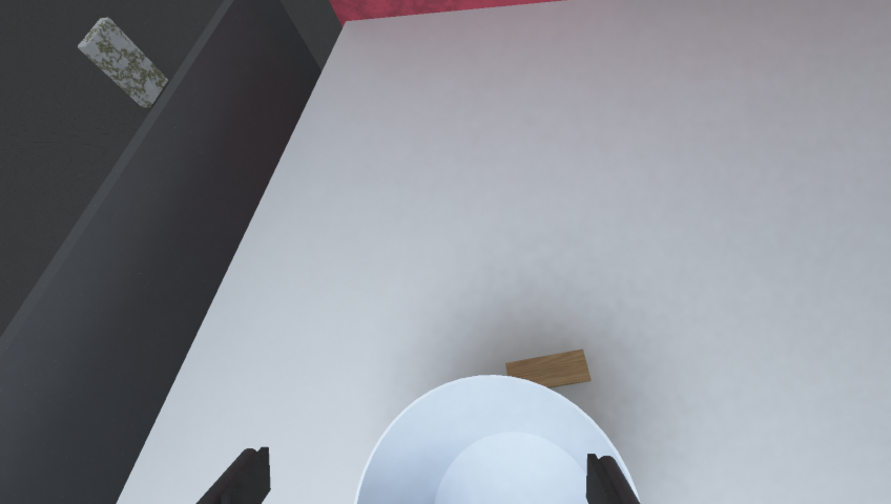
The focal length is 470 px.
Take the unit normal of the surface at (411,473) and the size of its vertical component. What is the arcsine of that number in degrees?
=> 8
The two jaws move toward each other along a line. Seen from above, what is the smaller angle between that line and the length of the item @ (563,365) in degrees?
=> 7
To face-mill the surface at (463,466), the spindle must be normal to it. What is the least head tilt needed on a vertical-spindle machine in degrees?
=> 0
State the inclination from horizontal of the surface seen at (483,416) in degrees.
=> 81
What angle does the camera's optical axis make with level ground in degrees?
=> 57
